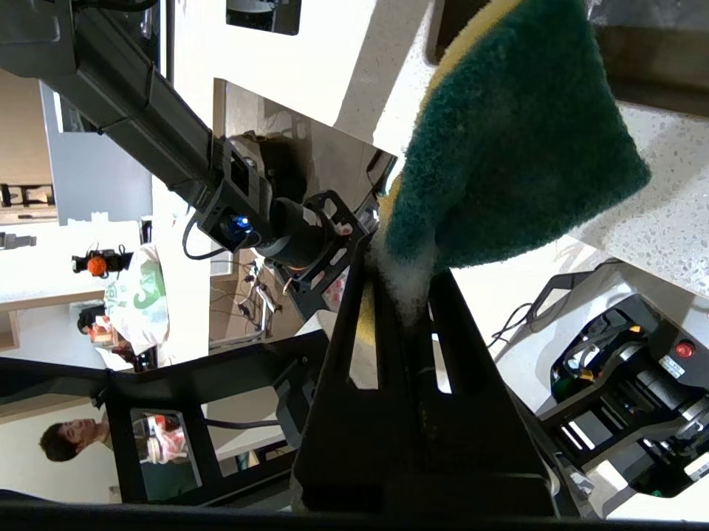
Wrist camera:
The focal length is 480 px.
> the depth at point (29, 439)? Give it in m.
From where the picture was taken, point (29, 439) is about 3.19 metres away.
> Distance of point (240, 220) from the lens? Give it in m.
Point (240, 220) appears at a camera distance of 0.57 metres.
> Pick the nearer of point (86, 201) and point (482, 191).
Between point (482, 191) and point (86, 201), the nearer to the camera turns out to be point (482, 191).
> quick q: point (29, 331) under 6 metres from the cam? Write 1 for yes and 0 for no.
1
